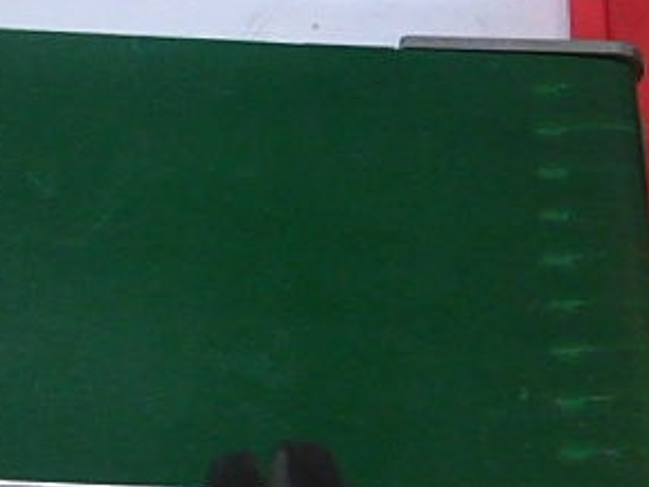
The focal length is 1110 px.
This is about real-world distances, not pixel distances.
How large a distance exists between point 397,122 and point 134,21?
0.150 m

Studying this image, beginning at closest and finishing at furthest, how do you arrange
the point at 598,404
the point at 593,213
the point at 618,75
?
the point at 598,404
the point at 593,213
the point at 618,75

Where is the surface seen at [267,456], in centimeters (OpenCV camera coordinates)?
(-1.6, 5.8, 30.3)

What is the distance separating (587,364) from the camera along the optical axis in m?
0.321

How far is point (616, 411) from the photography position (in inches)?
12.44

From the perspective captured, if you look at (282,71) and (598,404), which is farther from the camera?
(282,71)

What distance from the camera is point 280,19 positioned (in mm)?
454

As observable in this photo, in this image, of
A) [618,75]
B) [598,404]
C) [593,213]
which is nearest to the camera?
[598,404]

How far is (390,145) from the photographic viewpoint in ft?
1.142

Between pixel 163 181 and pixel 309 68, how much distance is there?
0.061 meters

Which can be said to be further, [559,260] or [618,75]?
[618,75]

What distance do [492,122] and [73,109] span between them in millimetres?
132

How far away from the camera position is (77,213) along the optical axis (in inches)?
13.07

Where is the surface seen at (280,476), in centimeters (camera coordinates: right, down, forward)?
(-0.4, 2.2, 10.6)

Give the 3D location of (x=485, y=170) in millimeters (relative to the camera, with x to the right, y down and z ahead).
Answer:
(50, -23, 346)

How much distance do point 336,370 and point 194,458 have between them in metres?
0.047

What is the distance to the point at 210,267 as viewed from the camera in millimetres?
327

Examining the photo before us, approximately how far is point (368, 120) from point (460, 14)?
0.421 ft

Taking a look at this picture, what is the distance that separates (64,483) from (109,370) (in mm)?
33

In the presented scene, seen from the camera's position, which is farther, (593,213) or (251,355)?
(593,213)

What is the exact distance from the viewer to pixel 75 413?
0.306 metres

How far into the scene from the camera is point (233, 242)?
331 millimetres

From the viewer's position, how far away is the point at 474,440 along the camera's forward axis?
31.0cm
